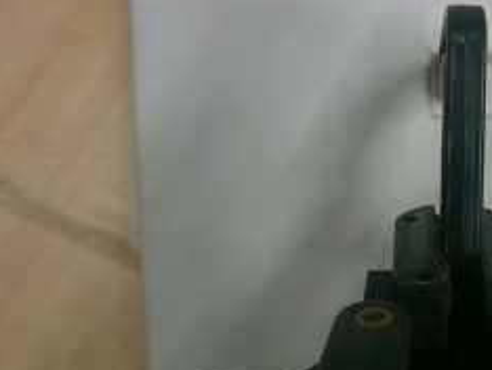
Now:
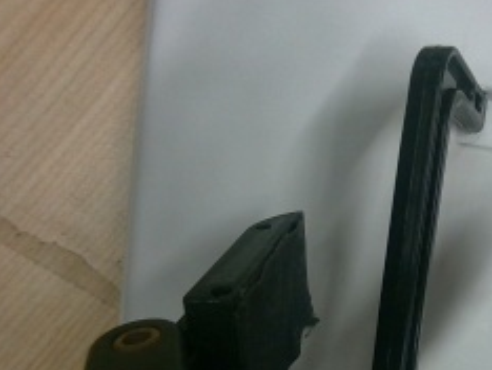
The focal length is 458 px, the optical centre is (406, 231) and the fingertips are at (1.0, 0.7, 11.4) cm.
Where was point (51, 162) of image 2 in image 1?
[87, 157]
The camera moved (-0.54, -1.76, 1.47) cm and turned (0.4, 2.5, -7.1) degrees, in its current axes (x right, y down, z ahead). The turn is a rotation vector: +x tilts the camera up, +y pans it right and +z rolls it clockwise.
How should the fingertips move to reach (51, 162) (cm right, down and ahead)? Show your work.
Same point in image 1: (87, 157)
Lens distortion: small
With the camera's turn undone = (87, 157) rotated by (-0.4, -2.5, 7.1) degrees = (69, 117)
Disparity in y = 117 - 162 = -45 px
Pixels from centre = 117 - 231 = -114 px
Depth = (focal length · move down - pixels from centre · move ahead) / disparity = (458 · (-1.76) - (-114) · 1.47) / (-45) = (-806.08 - (-167.58)) / (-45) = -638.5 / (-45) = 14.2 cm
Right of the camera = (x - centre x) · depth / focal length = (51 - 406) · 14.2 / 458 = -11.0 cm
Down from the camera = (y - centre y) · depth / focal length = (162 - 231) · 14.2 / 458 = -2.1 cm
Offset = (right, down, depth) - fingertips = (-11.0, -2.1, 14.2) - (1.0, 0.7, 11.4) = (-12.0, -2.8, 2.8) cm
Between the fingers? no
